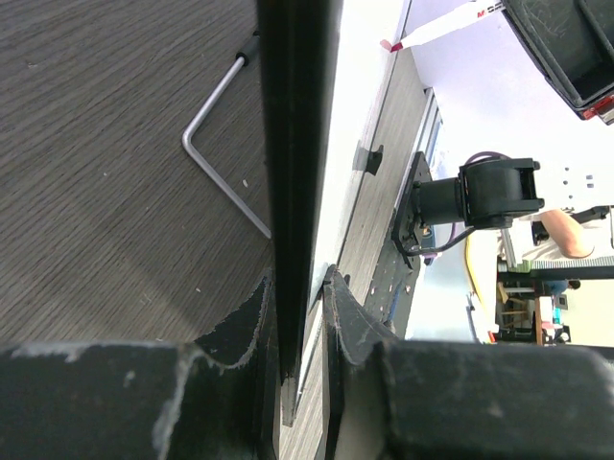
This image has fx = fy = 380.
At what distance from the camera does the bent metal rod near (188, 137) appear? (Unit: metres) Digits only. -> 0.215
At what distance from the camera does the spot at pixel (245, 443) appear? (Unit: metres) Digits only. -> 0.063
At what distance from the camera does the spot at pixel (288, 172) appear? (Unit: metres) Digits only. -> 0.060
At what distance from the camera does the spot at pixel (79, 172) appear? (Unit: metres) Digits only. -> 0.164
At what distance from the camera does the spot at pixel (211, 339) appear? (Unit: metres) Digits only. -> 0.080
